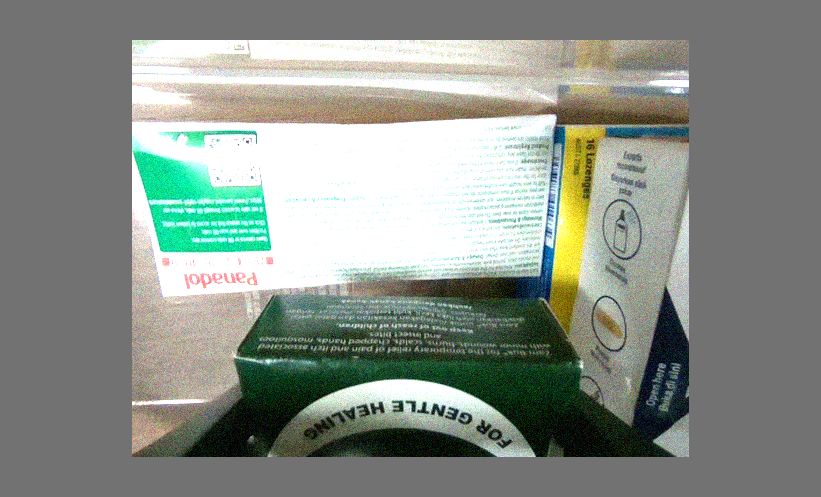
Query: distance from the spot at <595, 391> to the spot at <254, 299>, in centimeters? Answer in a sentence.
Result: Taking depth into account, the spot at <595, 391> and the spot at <254, 299> are 12.1 centimeters apart.
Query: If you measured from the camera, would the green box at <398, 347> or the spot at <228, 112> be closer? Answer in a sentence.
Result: Looking at the green box at <398, 347> and the spot at <228, 112>, what sits nearer the lens is the green box at <398, 347>.
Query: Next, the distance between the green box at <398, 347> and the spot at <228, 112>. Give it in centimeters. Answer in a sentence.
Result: The straight-line distance between the green box at <398, 347> and the spot at <228, 112> is 10.8 centimeters.
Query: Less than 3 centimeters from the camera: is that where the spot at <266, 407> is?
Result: No.
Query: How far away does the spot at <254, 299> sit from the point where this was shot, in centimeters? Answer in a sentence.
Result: In camera coordinates, the spot at <254, 299> has a depth of 14.5 centimeters.
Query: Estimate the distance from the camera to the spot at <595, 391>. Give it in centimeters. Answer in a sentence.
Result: Seen from the camera, the spot at <595, 391> lies at a depth of 10.4 centimeters.
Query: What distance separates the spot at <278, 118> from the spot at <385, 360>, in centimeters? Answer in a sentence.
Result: The spot at <278, 118> and the spot at <385, 360> sit about 10.1 centimeters from each other.
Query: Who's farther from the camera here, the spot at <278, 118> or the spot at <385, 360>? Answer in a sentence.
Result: Comparing how far the spot at <278, 118> and the spot at <385, 360> are from the camera, the farther is the spot at <278, 118>.
